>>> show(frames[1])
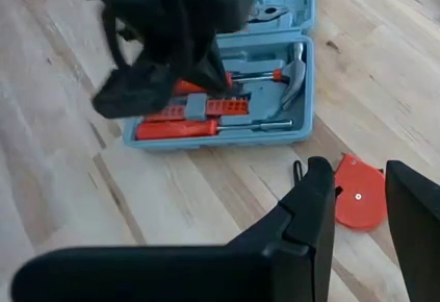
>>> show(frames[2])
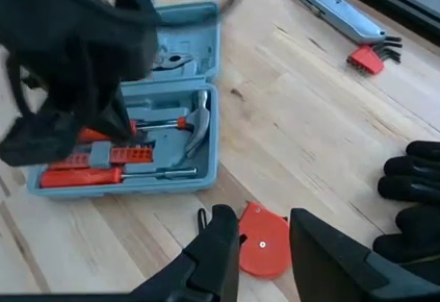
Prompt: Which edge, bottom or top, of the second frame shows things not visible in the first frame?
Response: top

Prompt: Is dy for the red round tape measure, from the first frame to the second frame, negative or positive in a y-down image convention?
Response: positive

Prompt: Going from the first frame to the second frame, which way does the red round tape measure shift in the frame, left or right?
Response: left

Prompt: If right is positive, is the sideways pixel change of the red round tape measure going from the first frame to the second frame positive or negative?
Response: negative

